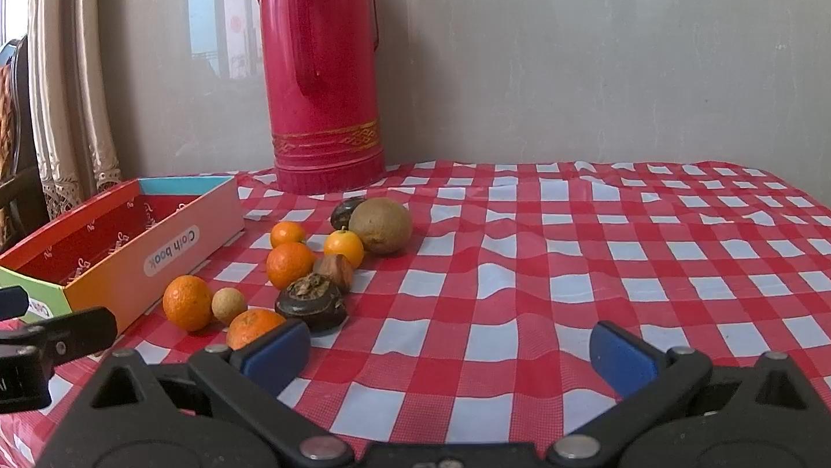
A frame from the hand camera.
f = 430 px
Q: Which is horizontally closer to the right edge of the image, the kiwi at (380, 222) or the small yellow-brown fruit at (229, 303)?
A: the kiwi
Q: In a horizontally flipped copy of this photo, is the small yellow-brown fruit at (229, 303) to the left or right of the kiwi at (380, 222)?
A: right
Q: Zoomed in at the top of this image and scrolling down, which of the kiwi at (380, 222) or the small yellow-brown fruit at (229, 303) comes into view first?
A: the kiwi
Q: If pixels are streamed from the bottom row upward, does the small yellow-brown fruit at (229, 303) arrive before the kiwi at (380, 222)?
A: yes
